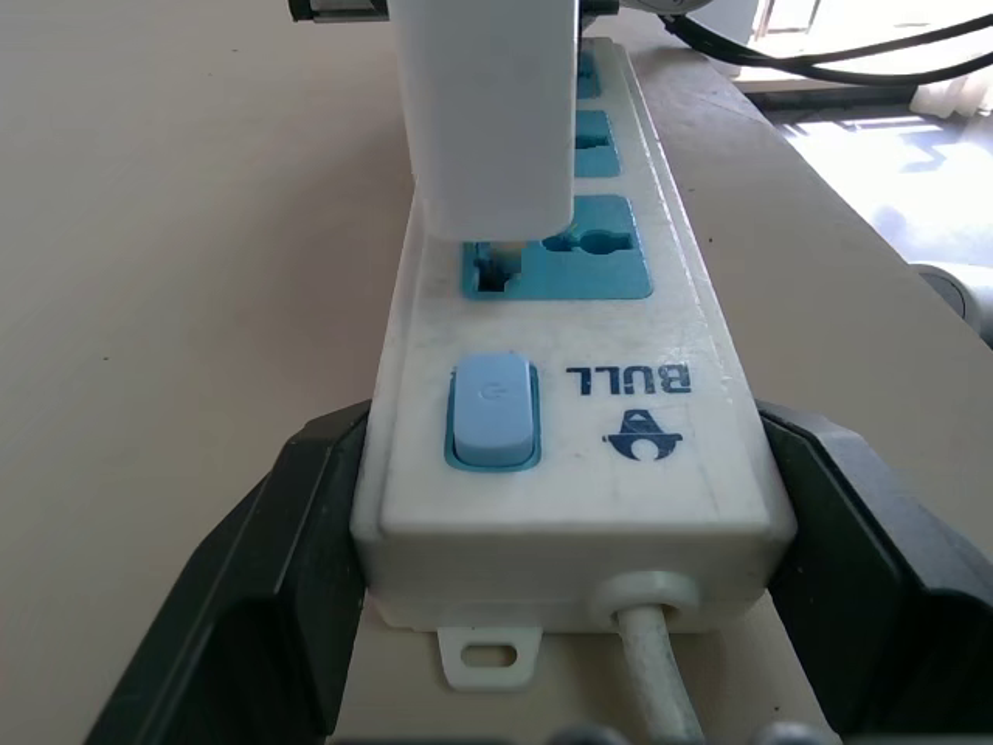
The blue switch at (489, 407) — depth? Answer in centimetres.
approximately 8.5 centimetres

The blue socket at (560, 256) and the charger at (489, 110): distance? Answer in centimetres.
approximately 4.1 centimetres

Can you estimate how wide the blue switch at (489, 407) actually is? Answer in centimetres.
approximately 1.3 centimetres

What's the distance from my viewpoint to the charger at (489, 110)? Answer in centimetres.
approximately 7.6 centimetres

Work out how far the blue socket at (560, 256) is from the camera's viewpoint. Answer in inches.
approximately 4.5 inches

